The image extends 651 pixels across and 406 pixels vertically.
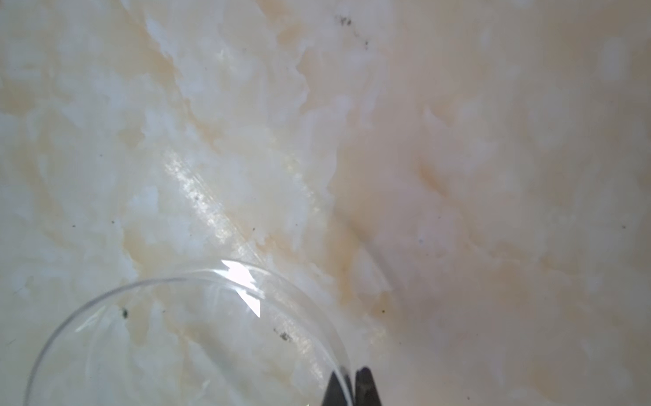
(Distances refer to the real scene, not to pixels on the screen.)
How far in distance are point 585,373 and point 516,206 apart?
0.270 ft

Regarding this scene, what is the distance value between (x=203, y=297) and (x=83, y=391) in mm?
76

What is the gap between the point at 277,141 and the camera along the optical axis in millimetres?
130

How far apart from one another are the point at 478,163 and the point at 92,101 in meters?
0.166

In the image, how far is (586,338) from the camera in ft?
0.406

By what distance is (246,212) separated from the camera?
0.134 meters

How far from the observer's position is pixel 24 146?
5.52 inches

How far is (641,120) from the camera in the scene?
114 mm

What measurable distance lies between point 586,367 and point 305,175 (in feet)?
0.506

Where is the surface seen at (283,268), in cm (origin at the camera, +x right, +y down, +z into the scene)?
(-1.8, 2.8, 13.4)

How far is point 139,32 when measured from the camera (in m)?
0.131

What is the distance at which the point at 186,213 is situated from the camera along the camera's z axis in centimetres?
13.6

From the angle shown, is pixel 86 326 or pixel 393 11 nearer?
pixel 393 11

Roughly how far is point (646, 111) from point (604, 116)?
17mm

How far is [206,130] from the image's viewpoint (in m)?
0.132

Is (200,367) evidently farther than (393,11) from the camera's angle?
Yes

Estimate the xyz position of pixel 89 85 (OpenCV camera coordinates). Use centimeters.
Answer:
(-9.9, -4.6, 13.5)

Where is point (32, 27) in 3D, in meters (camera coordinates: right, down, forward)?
(-0.120, -0.067, 0.135)

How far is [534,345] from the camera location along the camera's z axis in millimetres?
126

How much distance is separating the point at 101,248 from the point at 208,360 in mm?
68

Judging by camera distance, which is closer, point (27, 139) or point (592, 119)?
point (592, 119)
